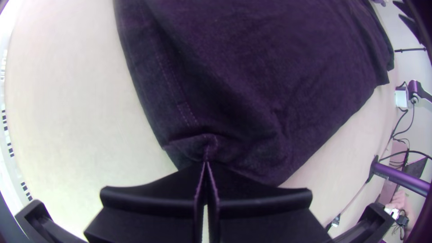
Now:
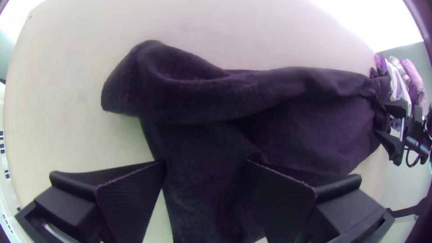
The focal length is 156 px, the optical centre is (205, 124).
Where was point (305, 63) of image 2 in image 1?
out of view
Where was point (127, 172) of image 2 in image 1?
on the gripper
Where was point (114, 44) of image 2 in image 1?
out of view
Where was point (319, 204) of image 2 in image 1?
on the gripper
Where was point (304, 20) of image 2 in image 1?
out of view
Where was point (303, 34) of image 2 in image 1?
out of view
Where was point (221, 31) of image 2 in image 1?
out of view
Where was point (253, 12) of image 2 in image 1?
out of view
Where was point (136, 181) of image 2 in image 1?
on the gripper
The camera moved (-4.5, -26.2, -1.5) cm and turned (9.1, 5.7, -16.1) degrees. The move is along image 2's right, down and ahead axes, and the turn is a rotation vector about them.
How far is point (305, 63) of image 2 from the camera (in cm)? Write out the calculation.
Match in image 1: out of view, so can't triangulate
Depth: about 15.0 cm
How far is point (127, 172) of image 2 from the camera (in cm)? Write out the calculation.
Match in image 1: it moves with the camera, so can't triangulate
Depth: about 6.3 cm
